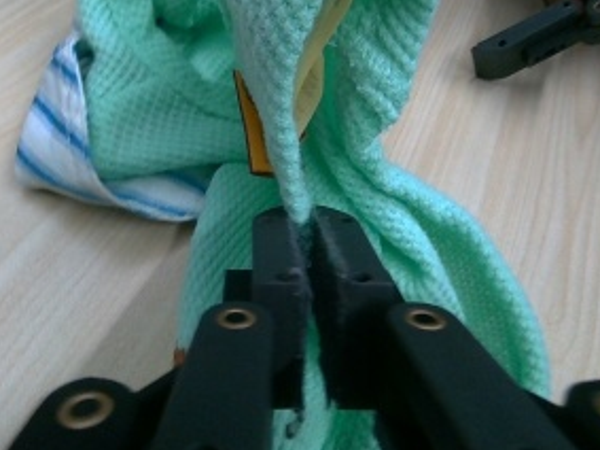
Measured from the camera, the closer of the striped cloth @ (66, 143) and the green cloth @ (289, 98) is the green cloth.
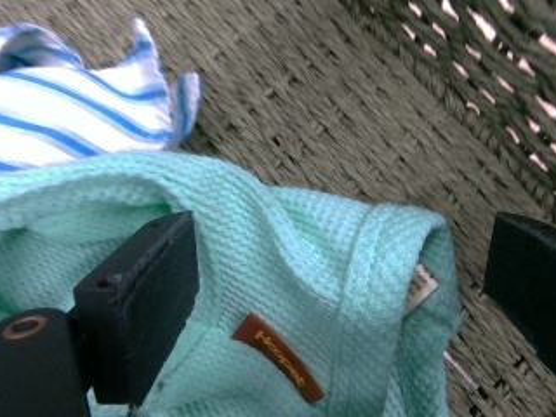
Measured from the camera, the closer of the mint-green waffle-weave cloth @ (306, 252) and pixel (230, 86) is the mint-green waffle-weave cloth @ (306, 252).
